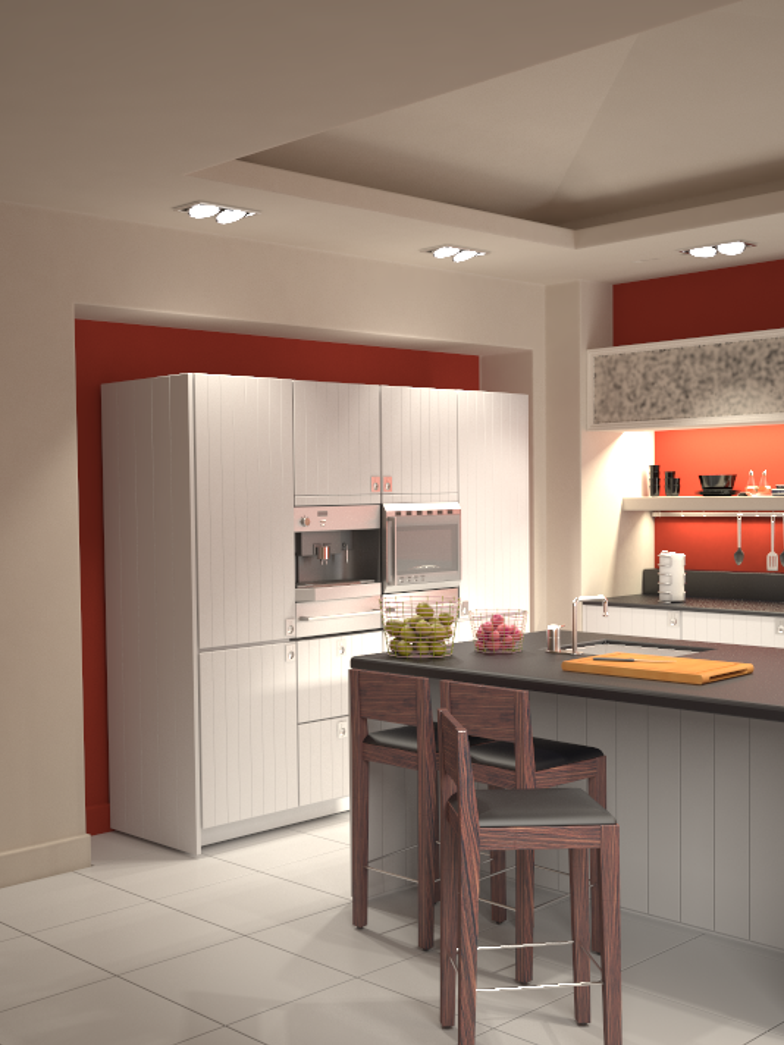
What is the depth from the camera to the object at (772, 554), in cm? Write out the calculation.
Opposite edges: (771, 514), (771, 571)
Physical size across the line of sight ~ 35.3 cm
Size in the image = 571 - 514 = 57 px
Focal length ~ 1300 px
Depth = focal length * physical size / size in the image = 1300 * 35.3 / 57 = 805.1 cm
